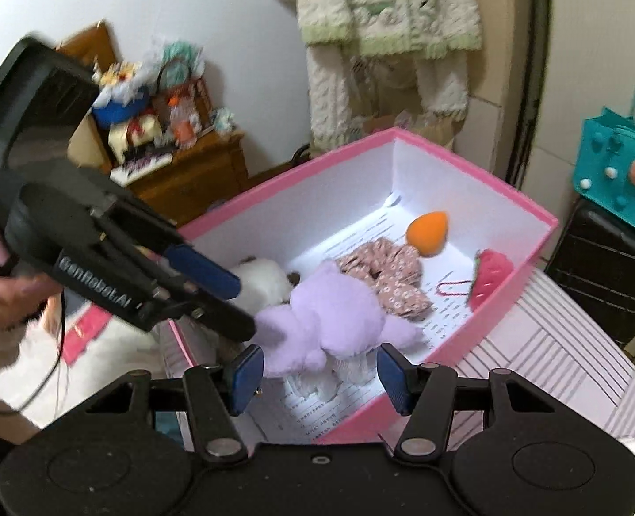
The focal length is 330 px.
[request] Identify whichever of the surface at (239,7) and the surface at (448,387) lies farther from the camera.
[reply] That's the surface at (239,7).
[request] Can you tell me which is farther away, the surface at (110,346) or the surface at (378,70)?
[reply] the surface at (378,70)
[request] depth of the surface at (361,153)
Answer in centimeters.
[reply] About 33.8 cm.
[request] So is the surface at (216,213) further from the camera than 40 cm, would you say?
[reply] no
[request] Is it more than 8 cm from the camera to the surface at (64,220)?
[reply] yes
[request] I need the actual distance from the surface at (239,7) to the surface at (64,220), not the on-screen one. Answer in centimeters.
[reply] They're about 136.3 cm apart.
